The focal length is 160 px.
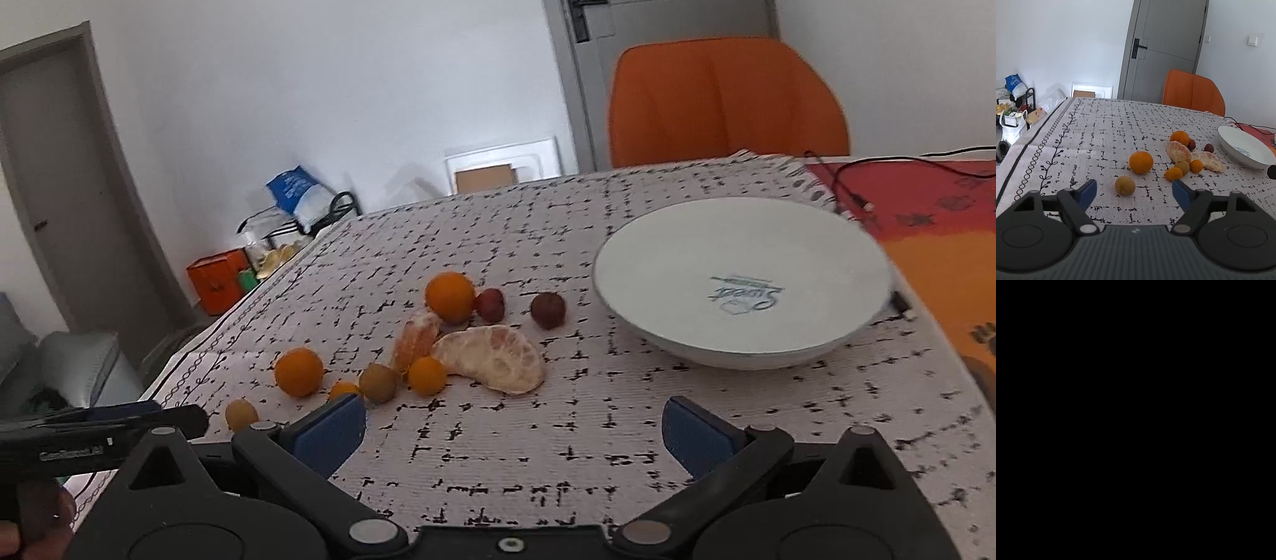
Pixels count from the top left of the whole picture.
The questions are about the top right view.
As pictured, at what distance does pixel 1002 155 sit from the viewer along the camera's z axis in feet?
3.919

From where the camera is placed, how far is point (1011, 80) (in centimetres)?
127.5

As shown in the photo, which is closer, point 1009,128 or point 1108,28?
point 1009,128

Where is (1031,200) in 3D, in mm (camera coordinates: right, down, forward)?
(-64, 36, 77)

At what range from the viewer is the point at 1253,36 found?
32.50 inches

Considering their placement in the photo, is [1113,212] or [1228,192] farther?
[1228,192]

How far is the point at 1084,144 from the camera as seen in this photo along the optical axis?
0.973ft

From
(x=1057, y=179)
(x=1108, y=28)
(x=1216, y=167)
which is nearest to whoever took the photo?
(x=1057, y=179)

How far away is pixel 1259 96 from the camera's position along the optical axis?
89.6 cm

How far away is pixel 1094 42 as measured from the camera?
1453 millimetres

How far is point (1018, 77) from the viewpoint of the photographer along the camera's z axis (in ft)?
4.635

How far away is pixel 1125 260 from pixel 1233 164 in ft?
1.235

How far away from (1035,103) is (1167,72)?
162.5 centimetres

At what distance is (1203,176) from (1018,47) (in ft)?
6.954

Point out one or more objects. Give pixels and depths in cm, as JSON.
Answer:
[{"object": "white bowl", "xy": [1244, 148], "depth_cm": 41.2}, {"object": "orange chair", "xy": [1192, 92], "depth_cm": 93.6}, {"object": "brownish round fruit", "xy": [1125, 185], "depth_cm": 20.6}]

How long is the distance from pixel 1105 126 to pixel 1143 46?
1546 millimetres

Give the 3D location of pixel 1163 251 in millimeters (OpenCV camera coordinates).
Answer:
(10, 39, 46)

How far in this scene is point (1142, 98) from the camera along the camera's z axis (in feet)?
6.103
